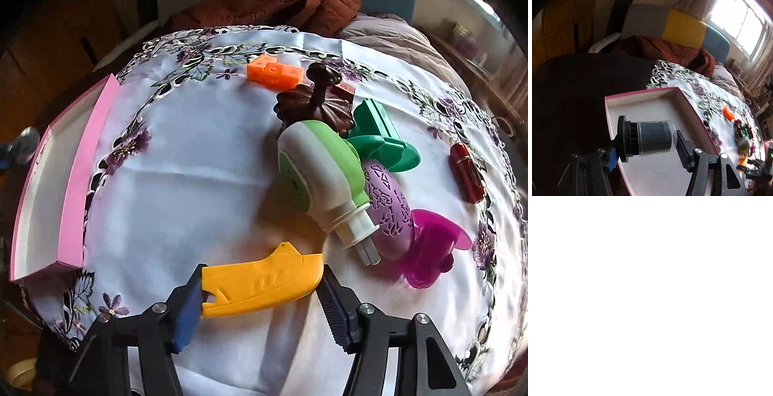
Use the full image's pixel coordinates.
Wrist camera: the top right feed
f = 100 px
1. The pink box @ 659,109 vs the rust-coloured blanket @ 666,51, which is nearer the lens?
Looks like the pink box.
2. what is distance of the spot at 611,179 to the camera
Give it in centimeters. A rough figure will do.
Depth: 11 cm.
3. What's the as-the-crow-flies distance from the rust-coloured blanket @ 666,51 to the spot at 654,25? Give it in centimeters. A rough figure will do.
About 34 cm apart.
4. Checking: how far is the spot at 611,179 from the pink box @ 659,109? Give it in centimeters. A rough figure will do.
~18 cm
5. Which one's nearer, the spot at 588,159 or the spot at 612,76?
The spot at 588,159 is the nearer one.
